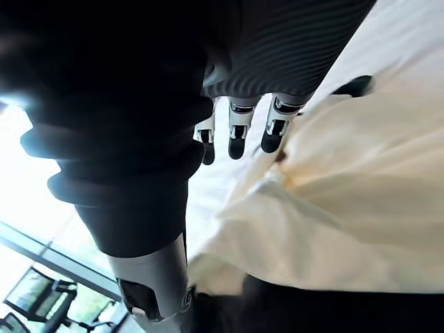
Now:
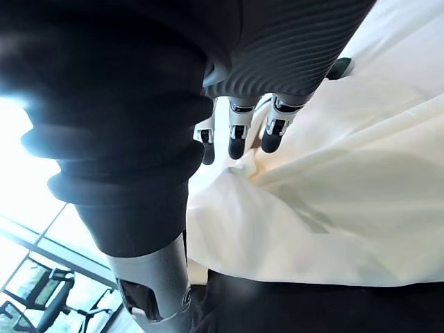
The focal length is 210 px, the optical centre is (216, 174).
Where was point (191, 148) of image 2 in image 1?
on the gripper
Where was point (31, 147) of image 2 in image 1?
on the gripper
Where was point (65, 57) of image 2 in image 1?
on the gripper
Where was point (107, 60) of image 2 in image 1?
on the gripper
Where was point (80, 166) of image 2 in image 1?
on the gripper
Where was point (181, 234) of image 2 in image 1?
on the gripper
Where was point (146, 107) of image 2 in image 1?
on the gripper
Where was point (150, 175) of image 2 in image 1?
on the gripper
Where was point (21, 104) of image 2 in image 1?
on the gripper
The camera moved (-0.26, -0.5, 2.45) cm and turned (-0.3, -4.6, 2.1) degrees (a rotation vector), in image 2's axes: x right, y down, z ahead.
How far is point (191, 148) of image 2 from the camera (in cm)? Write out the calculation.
Same point in image 1: it moves with the camera, so can't triangulate
Depth by eye ≈ 6.7 cm
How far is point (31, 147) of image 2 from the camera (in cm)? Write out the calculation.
Same point in image 1: it moves with the camera, so can't triangulate
Depth by eye ≈ 4.8 cm
